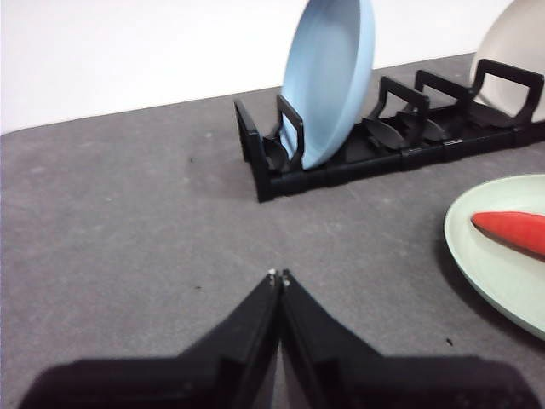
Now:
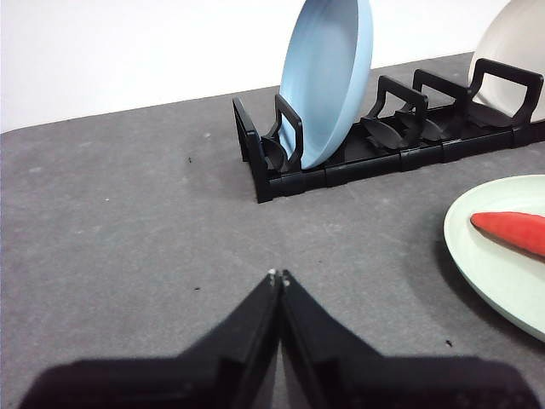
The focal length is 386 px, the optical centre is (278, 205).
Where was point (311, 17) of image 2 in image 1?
[313, 18]
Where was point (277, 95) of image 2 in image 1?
[278, 96]
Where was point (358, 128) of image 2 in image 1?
[359, 128]
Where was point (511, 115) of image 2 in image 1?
[512, 115]
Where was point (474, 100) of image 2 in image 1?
[475, 100]
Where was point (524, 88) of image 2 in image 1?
[525, 88]
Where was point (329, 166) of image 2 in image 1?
[331, 166]
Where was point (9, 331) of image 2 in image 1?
[11, 329]
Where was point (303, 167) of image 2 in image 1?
[304, 167]
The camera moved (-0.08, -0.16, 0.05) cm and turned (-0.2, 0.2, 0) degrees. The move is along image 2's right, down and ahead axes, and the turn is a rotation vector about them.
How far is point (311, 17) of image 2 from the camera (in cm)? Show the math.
Match in image 1: (313, 18)
Lens distortion: small
Corrected for the turn = (313, 18) rotated by (0.2, -0.2, 0) degrees = (312, 16)
Shift in x = 312 - 311 = 1 px, too small to triangulate
Estimated depth: about 43.5 cm
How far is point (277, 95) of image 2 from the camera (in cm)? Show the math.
Match in image 1: (278, 96)
Lens distortion: small
Corrected for the turn = (278, 96) rotated by (0.2, -0.2, 0) degrees = (277, 95)
Shift in x = 277 - 277 = 0 px, too small to triangulate
Estimated depth: about 45.8 cm
